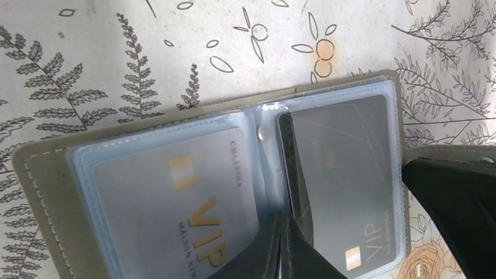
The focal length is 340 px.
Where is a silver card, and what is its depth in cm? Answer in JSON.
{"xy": [175, 189], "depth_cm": 12.1}
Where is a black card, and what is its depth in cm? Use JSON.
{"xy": [335, 135], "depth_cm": 14.8}
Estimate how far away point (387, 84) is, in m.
0.16
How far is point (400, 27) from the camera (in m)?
0.17
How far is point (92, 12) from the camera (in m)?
0.11
